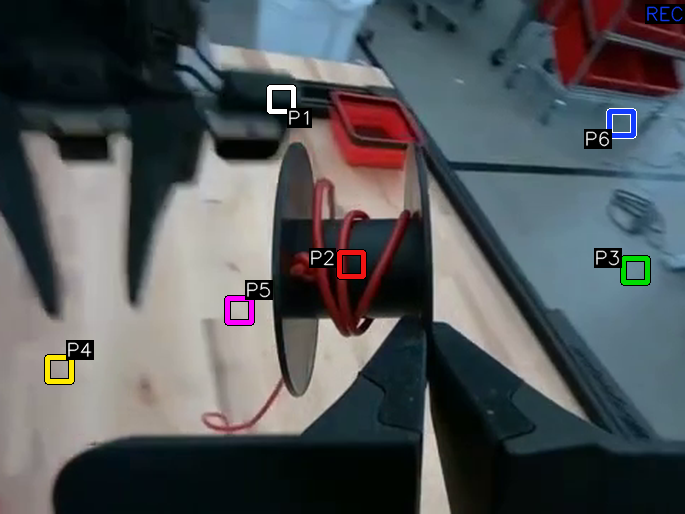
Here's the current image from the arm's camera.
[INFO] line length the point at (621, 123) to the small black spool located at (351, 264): 154.7 inches
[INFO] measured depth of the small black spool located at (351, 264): 4.8 inches
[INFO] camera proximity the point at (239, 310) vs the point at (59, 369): the point at (59, 369)
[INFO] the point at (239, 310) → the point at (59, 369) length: 5.7 inches
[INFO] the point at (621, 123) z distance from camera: 129.5 inches
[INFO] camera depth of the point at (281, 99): 8.3 inches
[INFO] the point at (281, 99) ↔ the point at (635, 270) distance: 92.9 inches
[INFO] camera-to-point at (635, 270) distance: 82.0 inches
